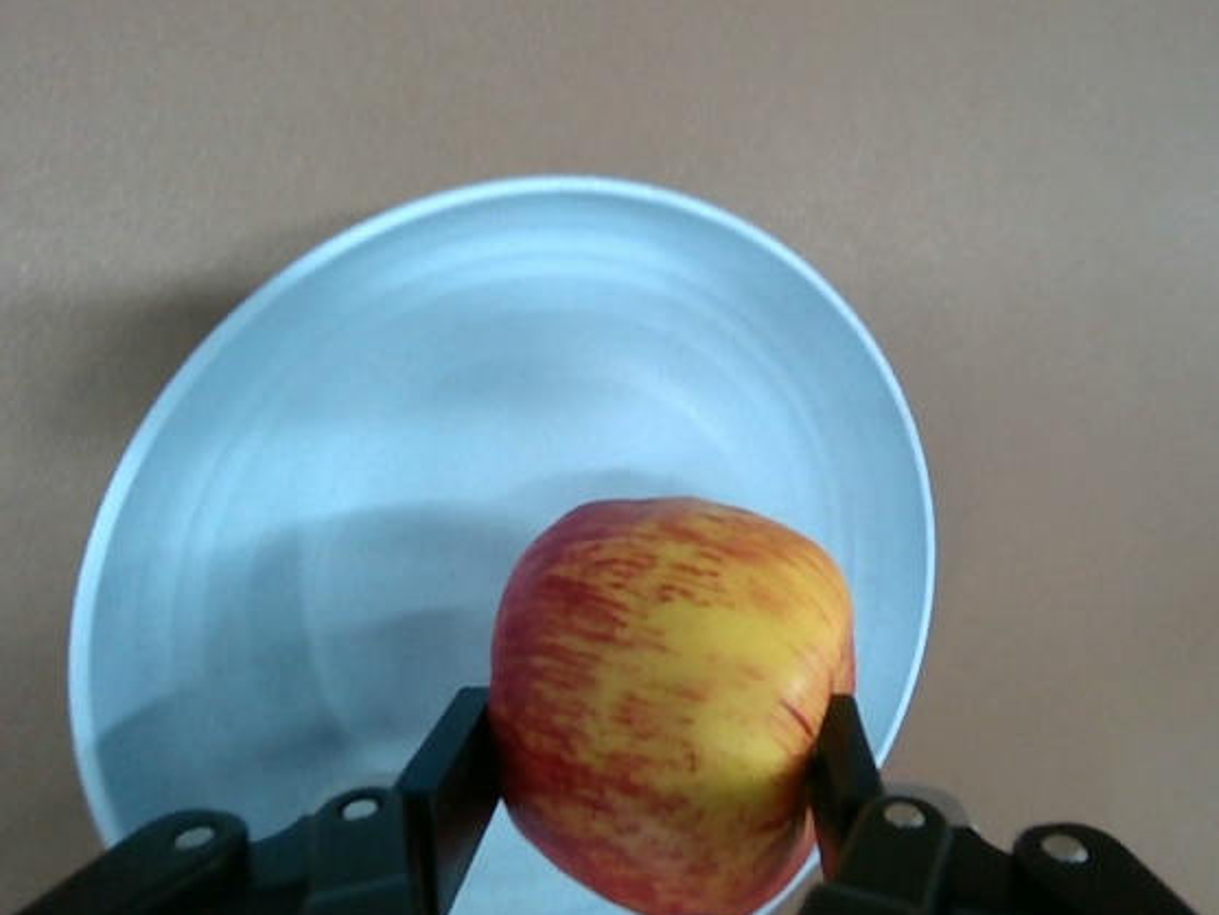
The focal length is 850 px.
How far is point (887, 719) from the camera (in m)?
0.242
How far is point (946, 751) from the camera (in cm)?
29.1
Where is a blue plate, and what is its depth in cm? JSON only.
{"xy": [440, 414], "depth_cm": 19.4}
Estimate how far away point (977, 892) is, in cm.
10.6
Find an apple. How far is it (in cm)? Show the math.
Location: (668, 701)
Edges: (607, 898), (716, 505)
Apparent size = √((716 - 607)² + (898 - 505)²) = 408 px
Physical size ≈ 6.6 cm
Distance = focal length · physical size / apparent size = 850 · 6.6 / 408 = 13.8 cm
